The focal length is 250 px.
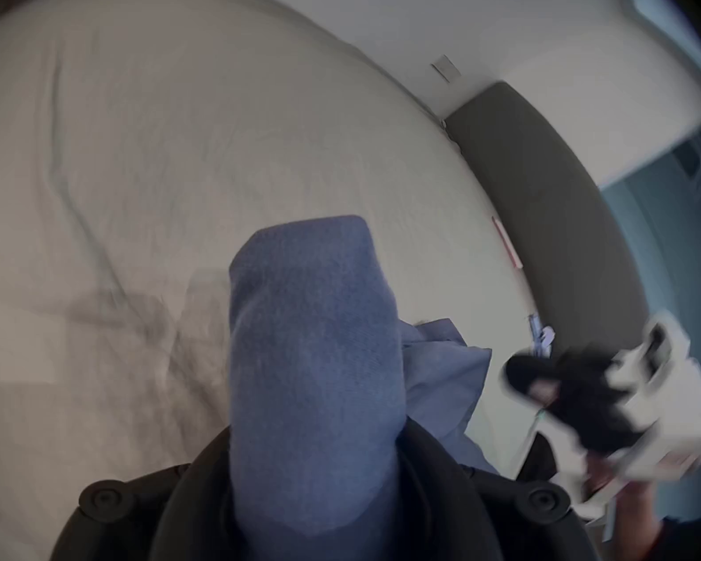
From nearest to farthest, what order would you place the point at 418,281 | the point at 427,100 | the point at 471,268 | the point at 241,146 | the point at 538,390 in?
the point at 538,390
the point at 241,146
the point at 418,281
the point at 471,268
the point at 427,100

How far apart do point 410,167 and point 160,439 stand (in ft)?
1.497

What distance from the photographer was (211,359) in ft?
0.326

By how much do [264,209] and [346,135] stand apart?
19.5 cm

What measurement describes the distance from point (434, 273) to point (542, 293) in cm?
90.7

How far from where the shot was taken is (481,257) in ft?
1.572

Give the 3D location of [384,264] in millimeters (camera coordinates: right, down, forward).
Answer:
(30, -14, 219)

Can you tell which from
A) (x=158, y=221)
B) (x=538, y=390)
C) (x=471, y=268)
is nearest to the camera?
(x=158, y=221)

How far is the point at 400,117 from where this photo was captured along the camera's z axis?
0.551 metres

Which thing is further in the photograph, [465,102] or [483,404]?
[465,102]

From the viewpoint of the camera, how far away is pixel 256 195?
15.4 cm

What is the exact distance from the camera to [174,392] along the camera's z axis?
0.269 ft

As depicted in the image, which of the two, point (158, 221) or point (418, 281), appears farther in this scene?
point (418, 281)

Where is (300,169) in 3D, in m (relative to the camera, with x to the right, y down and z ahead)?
(-0.040, -0.094, 0.196)

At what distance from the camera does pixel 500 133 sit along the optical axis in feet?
3.310

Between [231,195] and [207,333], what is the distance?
3.45 inches

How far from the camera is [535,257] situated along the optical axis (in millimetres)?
890

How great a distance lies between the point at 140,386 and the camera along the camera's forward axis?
0.073m

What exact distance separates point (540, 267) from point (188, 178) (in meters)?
1.168

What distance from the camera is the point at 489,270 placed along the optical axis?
48.7 cm

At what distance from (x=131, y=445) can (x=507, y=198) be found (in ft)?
4.353

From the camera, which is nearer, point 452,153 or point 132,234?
point 132,234

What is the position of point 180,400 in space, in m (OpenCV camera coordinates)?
(-0.072, 0.051, 0.083)
